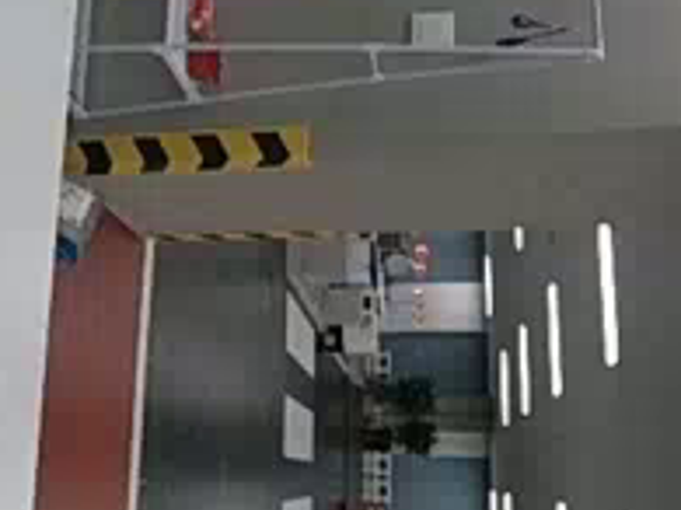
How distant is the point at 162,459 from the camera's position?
331.1 cm

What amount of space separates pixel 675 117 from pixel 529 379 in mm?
8751

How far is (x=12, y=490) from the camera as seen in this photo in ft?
1.736

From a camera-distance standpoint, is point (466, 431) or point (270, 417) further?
point (466, 431)

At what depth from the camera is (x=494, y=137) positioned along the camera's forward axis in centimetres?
225.7

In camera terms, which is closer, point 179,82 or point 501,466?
point 179,82

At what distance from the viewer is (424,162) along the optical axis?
2.396 meters

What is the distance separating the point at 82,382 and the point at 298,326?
5.101m

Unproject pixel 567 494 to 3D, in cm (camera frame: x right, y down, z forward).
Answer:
(238.7, 256.4, 827.6)

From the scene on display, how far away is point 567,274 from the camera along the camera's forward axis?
8.322 metres

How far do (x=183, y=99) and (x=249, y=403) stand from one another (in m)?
3.204

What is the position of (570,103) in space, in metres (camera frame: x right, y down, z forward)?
(0.631, -0.420, 2.255)

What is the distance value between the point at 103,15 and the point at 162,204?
667mm

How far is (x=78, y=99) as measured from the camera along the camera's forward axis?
2.353m

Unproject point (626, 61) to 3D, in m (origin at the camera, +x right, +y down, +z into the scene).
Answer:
(0.783, -0.534, 2.271)

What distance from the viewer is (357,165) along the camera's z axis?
242.3 centimetres

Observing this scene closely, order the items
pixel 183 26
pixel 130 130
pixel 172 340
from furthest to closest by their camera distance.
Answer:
pixel 172 340
pixel 130 130
pixel 183 26

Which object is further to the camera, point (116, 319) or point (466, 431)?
point (466, 431)

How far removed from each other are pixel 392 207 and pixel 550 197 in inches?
20.66

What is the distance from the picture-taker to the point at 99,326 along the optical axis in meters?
2.685

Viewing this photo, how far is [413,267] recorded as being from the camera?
13.086m

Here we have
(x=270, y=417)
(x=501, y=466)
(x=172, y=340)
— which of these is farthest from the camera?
(x=501, y=466)

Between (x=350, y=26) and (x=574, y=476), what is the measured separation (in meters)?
6.815
